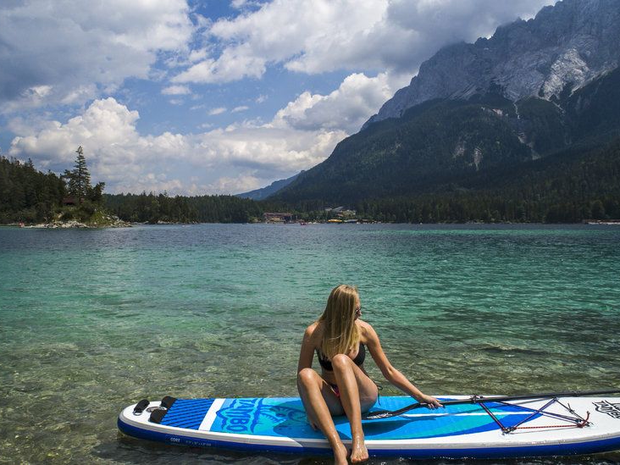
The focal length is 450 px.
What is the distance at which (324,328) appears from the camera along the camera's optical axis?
7.03 meters

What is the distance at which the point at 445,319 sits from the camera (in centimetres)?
1966

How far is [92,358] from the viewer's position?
13328 millimetres

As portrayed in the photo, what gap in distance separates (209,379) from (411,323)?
9.98 metres

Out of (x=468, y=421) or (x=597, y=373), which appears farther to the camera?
(x=597, y=373)

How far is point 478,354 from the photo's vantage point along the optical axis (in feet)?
46.2

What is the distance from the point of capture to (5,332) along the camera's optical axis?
1661cm

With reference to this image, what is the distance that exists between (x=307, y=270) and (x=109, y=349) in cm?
2768

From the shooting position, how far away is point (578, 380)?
11.6 meters

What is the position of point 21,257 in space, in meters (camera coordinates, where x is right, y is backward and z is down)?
(-33.76, -51.80, 2.91)

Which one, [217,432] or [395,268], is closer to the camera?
[217,432]

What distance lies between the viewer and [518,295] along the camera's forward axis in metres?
26.4

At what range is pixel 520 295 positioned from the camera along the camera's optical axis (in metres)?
26.4

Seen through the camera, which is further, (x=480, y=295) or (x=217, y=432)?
(x=480, y=295)

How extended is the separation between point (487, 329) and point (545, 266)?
2927 centimetres

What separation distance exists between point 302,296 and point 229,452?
18.9m

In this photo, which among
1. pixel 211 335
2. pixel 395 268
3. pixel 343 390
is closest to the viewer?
pixel 343 390

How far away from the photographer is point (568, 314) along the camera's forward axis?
2059 centimetres

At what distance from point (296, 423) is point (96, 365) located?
7735mm

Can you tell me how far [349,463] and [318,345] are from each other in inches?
76.2

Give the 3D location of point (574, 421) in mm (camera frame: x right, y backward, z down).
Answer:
(4445, -7768, 3183)

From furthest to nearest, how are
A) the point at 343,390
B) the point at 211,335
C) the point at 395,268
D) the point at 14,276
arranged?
the point at 395,268 → the point at 14,276 → the point at 211,335 → the point at 343,390

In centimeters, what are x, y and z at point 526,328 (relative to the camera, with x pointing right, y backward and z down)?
(838, -1786, 373)
